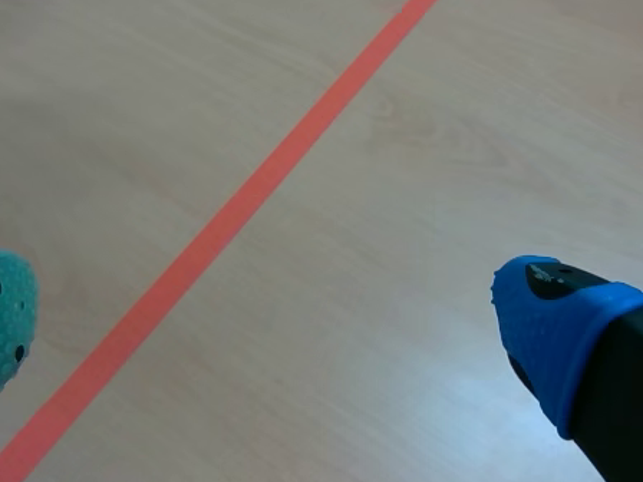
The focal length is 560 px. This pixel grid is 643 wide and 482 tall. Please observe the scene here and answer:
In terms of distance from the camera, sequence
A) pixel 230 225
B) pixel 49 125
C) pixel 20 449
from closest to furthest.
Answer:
pixel 20 449 → pixel 230 225 → pixel 49 125

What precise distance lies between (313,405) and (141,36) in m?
0.33

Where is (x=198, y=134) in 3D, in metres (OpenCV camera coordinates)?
(-0.087, -0.076, 0.402)

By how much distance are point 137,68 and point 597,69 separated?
1.164 ft

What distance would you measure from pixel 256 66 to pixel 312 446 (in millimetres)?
288

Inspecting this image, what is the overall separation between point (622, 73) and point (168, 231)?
355mm

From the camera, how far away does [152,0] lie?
1.583 feet

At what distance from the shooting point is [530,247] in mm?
350

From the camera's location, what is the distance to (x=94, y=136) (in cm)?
40.3

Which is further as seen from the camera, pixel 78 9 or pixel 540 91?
pixel 78 9

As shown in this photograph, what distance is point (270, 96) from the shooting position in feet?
1.38

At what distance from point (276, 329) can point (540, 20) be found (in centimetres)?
33.9

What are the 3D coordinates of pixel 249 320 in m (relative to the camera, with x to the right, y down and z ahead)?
(-0.042, 0.047, 0.326)

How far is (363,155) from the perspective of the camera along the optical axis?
0.39 metres

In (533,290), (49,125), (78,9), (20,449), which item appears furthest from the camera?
(78,9)

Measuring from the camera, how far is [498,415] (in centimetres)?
29.5

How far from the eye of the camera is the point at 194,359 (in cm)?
31.4

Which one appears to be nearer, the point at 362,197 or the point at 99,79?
the point at 362,197

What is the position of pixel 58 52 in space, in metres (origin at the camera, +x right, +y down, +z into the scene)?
(-0.211, -0.151, 0.451)

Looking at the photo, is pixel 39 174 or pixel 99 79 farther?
pixel 99 79

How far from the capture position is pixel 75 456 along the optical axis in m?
0.29

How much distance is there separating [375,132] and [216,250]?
0.14 meters

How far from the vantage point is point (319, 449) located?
287 millimetres
